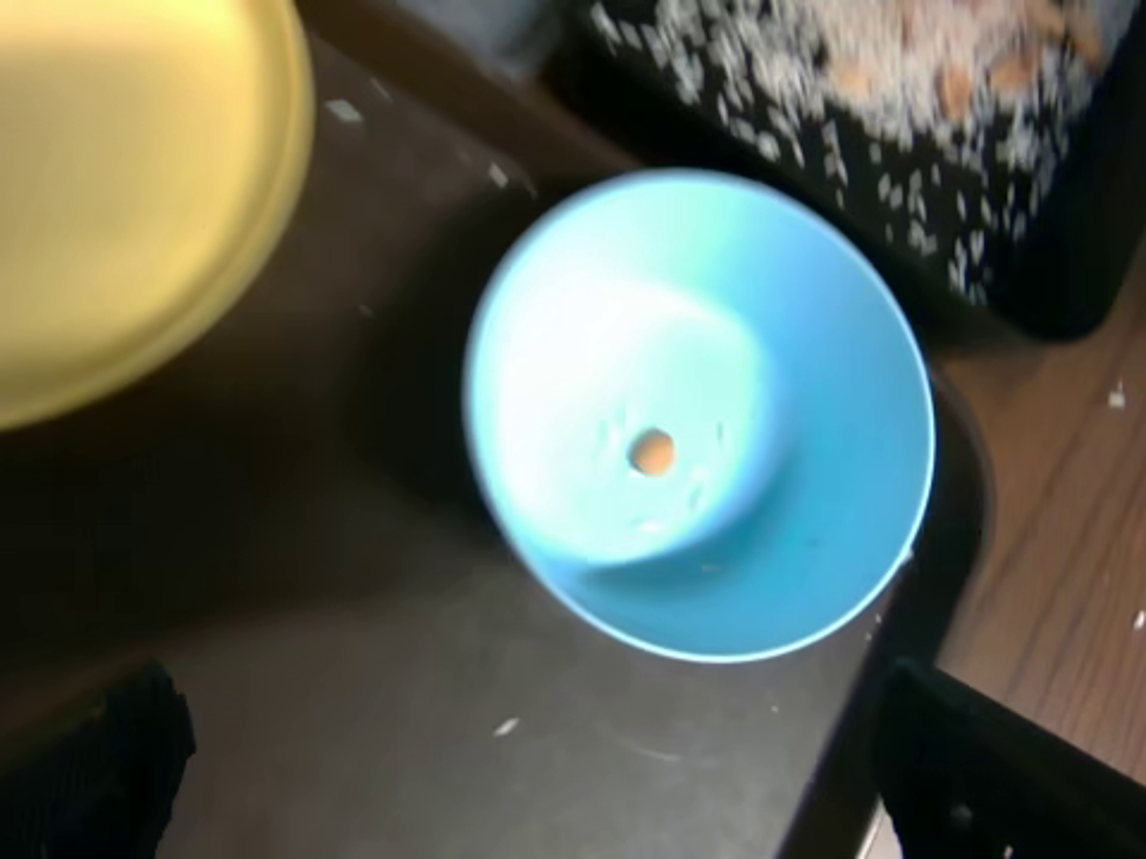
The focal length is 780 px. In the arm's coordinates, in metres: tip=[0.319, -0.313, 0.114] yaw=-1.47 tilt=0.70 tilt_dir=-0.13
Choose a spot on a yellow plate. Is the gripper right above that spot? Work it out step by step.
Yellow plate: pixel (29, 156)
Spot straight below the gripper: (431, 650)
Offset right in the picture ≈ -0.110 m
Offset up in the picture ≈ 0.126 m
Picture right, in the arm's axes = (cos(yaw), sin(yaw)) = (cos(-1.47), sin(-1.47)) = (0.101, -0.995)
Picture up, in the arm's axes = (-sin(yaw), cos(yaw)) = (0.995, 0.101)
Move = offset right × picture right + offset up × picture up = -0.110 × (0.101, -0.995) + 0.126 × (0.995, 0.101) = (0.114, 0.122) m
Goal = tip + move = (0.319, -0.313) + (0.114, 0.122) = (0.433, -0.191) m
Length of the move = √(0.114² + 0.122²) = 0.167 m
Lined up (within 0.02 m)? 0.167 ≥ 0.02, so no
